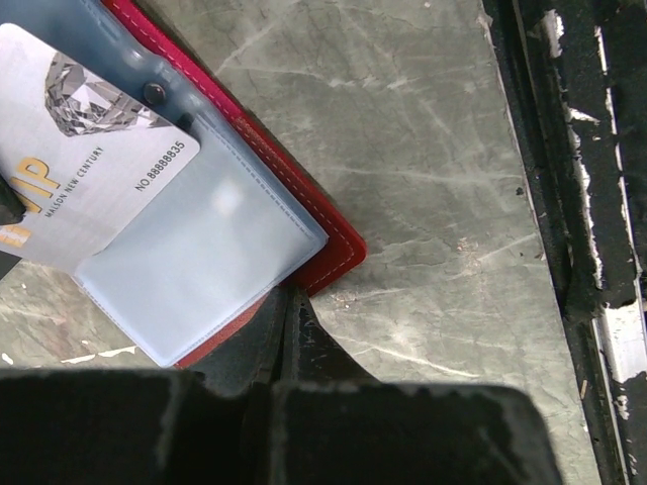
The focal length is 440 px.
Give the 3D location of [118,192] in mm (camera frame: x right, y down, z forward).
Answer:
(-64, -16, 135)

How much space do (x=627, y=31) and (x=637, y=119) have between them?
0.80 inches

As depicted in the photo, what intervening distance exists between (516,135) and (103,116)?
0.109 meters

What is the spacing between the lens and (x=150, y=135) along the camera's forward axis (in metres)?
0.120

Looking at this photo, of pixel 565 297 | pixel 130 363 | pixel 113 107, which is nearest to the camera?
pixel 113 107

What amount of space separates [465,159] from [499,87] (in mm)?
20

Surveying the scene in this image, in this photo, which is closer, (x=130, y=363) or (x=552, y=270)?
(x=552, y=270)

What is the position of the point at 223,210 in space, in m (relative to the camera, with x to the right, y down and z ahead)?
(-0.031, -0.010, 0.136)

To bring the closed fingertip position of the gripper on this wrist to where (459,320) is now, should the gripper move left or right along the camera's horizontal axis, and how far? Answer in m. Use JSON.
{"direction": "right", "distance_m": 0.056}

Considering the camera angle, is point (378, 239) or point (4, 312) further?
point (4, 312)

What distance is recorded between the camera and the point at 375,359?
0.161 m

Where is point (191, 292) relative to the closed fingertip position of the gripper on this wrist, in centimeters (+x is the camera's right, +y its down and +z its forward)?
(-3.5, -0.1, 0.3)

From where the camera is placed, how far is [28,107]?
0.363 feet

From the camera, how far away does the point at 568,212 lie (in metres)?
0.120

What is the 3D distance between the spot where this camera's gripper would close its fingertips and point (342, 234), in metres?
0.029

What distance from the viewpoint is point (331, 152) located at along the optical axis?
128mm

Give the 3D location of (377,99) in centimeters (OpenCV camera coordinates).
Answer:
(1.4, -3.8, 11.8)

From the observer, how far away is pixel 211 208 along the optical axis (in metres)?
0.137

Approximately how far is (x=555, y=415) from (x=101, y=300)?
171 millimetres

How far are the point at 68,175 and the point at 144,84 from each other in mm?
36

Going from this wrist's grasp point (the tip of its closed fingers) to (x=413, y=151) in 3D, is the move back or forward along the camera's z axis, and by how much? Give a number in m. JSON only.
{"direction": "back", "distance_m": 0.027}

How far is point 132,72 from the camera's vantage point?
0.121 metres

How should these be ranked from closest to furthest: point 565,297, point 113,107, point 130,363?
1. point 113,107
2. point 565,297
3. point 130,363

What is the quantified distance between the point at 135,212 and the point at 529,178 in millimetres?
120

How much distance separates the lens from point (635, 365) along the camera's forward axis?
0.448 ft

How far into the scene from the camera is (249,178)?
0.130 metres

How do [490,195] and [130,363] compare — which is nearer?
[490,195]
